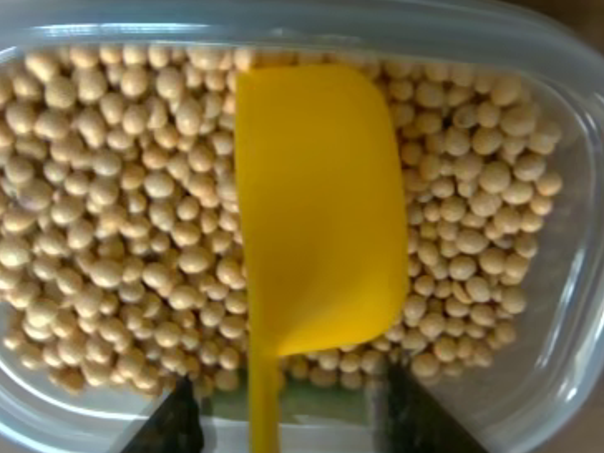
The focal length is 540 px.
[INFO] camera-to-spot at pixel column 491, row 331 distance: 0.153 m
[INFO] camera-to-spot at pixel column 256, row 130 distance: 0.106 m
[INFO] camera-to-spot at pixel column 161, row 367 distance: 0.145 m
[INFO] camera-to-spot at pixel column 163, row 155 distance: 0.123 m
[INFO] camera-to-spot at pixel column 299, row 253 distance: 0.105 m
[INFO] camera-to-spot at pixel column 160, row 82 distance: 0.117 m
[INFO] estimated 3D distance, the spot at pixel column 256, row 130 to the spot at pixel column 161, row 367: 0.076 m
